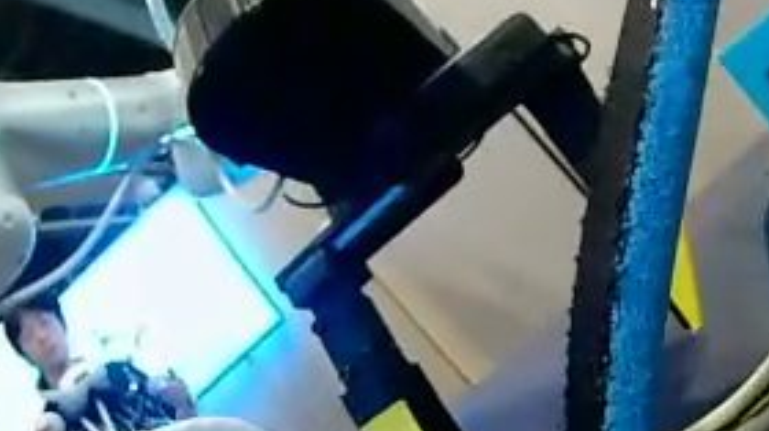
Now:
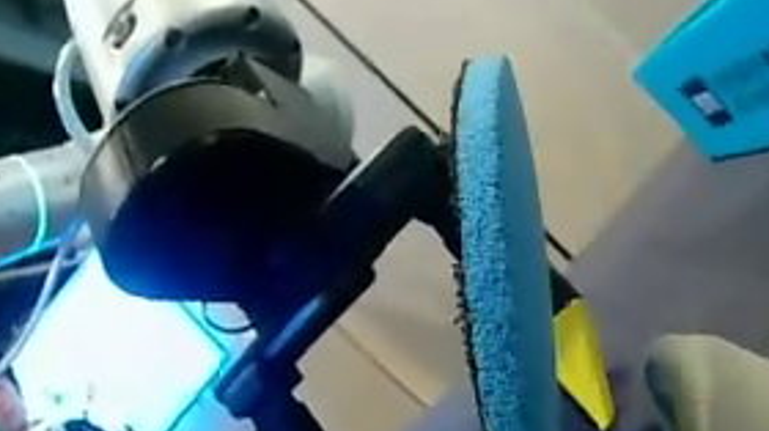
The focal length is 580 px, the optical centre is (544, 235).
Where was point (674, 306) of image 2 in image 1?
[749, 279]
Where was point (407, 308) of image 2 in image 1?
[467, 289]
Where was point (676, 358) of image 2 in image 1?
out of view
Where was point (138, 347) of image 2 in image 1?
[191, 303]
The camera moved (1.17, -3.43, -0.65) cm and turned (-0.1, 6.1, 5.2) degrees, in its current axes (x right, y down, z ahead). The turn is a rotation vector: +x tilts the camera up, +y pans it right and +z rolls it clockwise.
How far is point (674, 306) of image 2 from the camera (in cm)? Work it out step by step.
Same point in image 1: (749, 279)
Lens distortion: too large to triangulate
Depth ≈ 43.9 cm
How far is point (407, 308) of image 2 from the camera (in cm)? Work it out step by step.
Same point in image 1: (467, 289)
Lens distortion: small
Corrected for the turn = (467, 289) rotated by (0.1, -6.1, -5.2) degrees = (408, 299)
Parallax in y = 299 − 308 = -9 px, too small to triangulate
Depth ≈ 172.9 cm
